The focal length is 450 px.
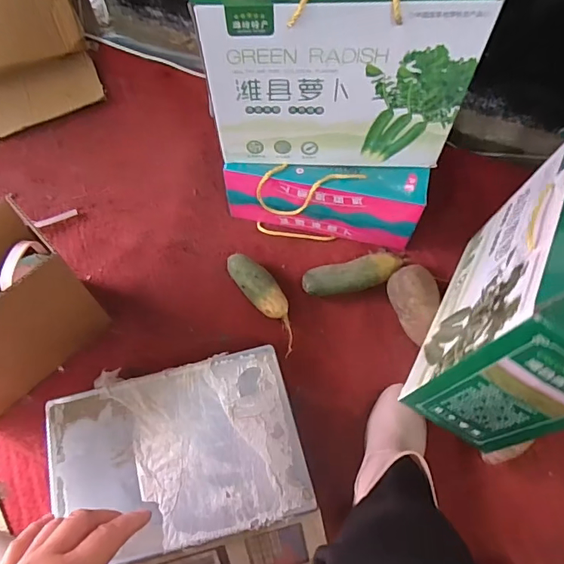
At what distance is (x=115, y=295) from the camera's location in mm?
816

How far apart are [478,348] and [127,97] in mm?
946

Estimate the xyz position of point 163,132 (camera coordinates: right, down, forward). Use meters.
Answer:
(-0.263, -0.329, 1.015)

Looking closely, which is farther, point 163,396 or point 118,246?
point 118,246

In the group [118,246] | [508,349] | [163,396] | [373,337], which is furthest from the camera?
[118,246]

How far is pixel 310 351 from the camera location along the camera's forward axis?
780 mm

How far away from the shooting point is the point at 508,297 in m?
0.483

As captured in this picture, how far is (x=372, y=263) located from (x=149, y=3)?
77.5 centimetres

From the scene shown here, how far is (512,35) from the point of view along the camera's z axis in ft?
3.519

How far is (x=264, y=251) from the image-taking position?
33.60 inches

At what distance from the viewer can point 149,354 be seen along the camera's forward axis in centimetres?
76.8

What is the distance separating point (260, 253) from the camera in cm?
85.2

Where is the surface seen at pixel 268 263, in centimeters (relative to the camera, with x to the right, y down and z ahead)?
(-2.5, -3.3, 84.0)

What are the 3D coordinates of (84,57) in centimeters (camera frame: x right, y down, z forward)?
(-45.5, -51.6, 106.2)

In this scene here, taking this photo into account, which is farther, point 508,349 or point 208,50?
point 208,50

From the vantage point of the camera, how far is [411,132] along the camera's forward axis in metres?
0.703

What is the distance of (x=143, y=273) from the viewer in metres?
0.835

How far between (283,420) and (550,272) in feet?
1.209

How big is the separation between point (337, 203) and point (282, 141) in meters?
0.137

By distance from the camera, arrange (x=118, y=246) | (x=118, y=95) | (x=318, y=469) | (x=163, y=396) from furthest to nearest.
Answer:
(x=118, y=95), (x=118, y=246), (x=318, y=469), (x=163, y=396)

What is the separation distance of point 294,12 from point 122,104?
63.9 centimetres

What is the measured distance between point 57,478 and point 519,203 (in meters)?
0.743

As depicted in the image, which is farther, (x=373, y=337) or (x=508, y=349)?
(x=373, y=337)
